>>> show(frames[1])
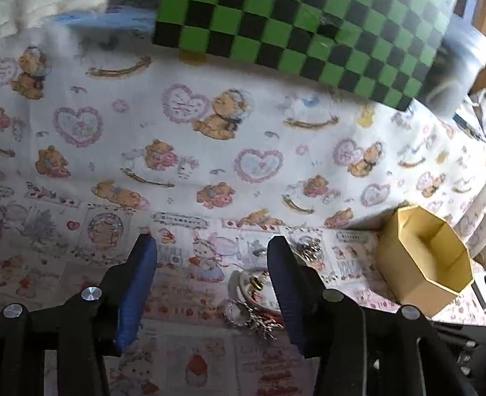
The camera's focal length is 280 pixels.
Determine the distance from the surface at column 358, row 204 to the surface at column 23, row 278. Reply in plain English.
They're about 28.9 cm apart.
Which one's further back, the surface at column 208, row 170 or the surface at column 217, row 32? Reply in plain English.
The surface at column 208, row 170 is deeper.
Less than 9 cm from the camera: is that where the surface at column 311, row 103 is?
no
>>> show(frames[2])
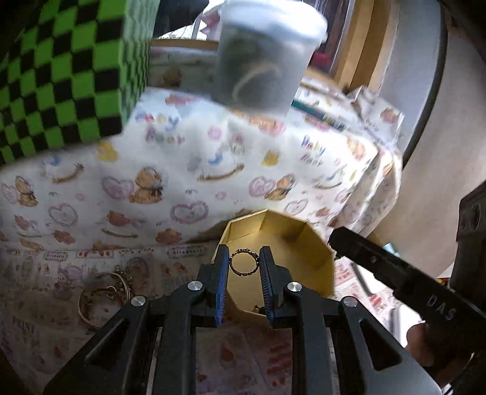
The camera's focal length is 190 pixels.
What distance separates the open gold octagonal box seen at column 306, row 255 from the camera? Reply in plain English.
I'd say 21.7 cm.
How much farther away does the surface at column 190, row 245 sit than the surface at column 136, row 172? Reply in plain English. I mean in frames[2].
I'd say 7.8 cm.
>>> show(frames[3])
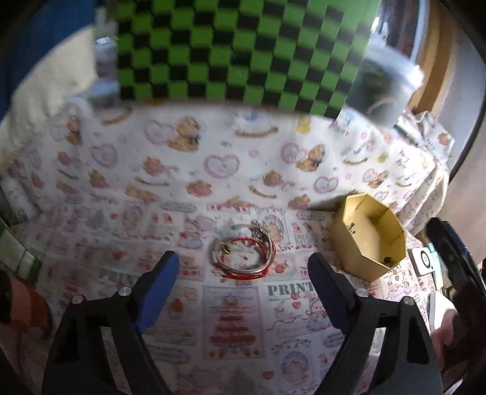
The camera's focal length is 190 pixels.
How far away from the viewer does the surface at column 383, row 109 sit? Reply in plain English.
The surface at column 383, row 109 sits about 15.5 cm away.
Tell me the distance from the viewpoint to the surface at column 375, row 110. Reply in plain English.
Approximately 16.1 cm.
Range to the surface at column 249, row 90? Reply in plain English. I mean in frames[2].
I'd say 12.8 cm.
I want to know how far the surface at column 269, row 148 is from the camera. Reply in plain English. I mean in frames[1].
19.6 cm from the camera.
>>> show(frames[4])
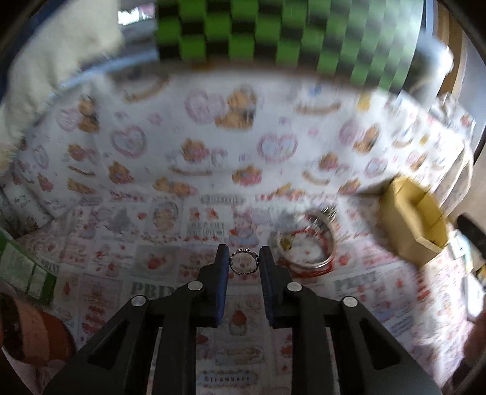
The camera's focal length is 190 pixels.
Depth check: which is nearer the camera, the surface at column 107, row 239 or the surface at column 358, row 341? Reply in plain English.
It looks like the surface at column 358, row 341 is nearer.
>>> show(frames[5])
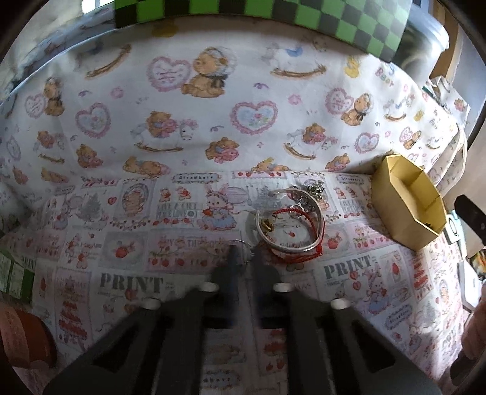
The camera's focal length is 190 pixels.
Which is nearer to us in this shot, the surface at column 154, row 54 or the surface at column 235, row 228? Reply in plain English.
The surface at column 154, row 54 is closer.
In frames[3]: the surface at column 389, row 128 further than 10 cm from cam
yes
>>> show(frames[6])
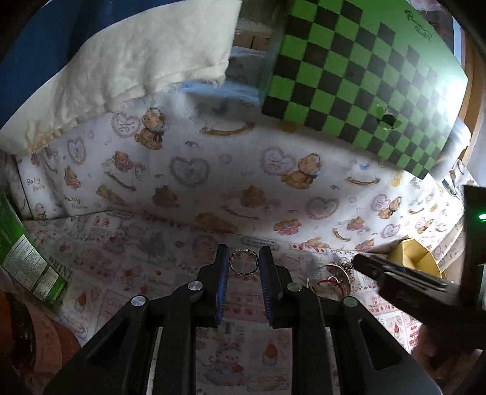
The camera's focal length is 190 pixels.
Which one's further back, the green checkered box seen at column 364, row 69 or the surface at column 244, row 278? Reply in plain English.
My answer is the surface at column 244, row 278.
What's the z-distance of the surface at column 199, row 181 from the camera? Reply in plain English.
16.1 cm, roughly.
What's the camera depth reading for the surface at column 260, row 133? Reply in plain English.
13.0 cm.
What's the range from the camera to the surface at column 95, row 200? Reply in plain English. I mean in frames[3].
It's about 20.2 cm away.
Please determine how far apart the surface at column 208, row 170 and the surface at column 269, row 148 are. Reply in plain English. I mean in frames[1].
It comes to 4.7 cm.
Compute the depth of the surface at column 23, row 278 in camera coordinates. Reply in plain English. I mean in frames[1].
Looks like 13.5 cm.
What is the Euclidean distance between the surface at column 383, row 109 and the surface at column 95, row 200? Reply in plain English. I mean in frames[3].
Estimated: 39.4 cm.
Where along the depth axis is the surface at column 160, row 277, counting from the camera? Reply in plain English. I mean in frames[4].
Somewhere near 13.4 cm.
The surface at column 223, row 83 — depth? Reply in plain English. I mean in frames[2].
13.1 cm, roughly.
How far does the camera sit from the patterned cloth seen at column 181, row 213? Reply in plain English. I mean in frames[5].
About 14.6 cm.
